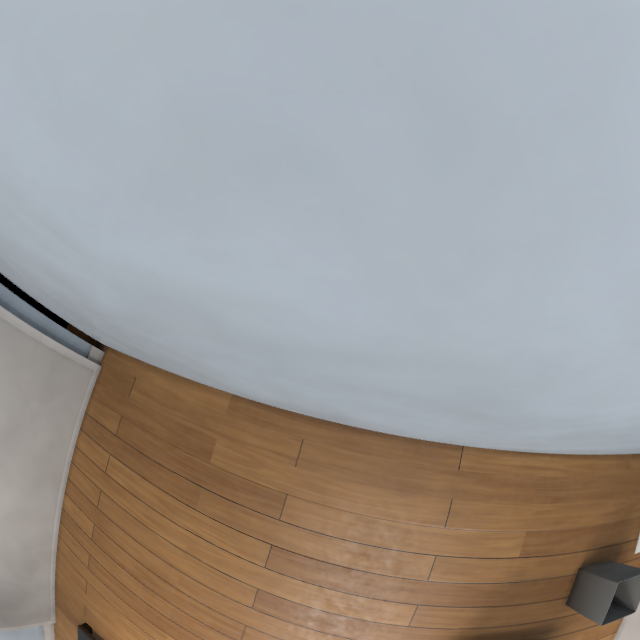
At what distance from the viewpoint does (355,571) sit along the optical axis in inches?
34.33

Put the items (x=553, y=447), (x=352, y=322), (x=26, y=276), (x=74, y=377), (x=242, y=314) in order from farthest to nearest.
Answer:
(x=74, y=377) > (x=553, y=447) > (x=26, y=276) > (x=242, y=314) > (x=352, y=322)

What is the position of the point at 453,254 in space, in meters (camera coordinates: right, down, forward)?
(0.078, -0.038, 0.153)

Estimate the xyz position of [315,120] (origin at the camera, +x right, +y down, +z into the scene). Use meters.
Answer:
(-0.002, -0.085, 0.103)

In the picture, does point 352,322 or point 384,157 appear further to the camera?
point 352,322

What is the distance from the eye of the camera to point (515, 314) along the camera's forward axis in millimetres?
182

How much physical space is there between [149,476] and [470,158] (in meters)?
1.720

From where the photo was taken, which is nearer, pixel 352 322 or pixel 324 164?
pixel 324 164

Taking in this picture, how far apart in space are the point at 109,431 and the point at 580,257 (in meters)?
2.027

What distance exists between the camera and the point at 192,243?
0.712ft

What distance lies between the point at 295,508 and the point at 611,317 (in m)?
1.259

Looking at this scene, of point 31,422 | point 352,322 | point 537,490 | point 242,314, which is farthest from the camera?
point 31,422

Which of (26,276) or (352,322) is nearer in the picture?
(352,322)

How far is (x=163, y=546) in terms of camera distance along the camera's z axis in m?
0.999

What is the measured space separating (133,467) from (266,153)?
1.747 metres

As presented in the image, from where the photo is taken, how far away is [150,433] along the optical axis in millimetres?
1307

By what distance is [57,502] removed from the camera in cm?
109.1

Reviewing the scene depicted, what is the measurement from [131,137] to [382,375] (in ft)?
1.279

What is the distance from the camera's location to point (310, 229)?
170mm

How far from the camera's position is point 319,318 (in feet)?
0.927

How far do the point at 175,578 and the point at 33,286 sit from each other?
150.5cm

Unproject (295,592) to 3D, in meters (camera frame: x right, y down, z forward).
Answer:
(-0.106, 1.183, 0.851)

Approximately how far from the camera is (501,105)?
7.1 centimetres
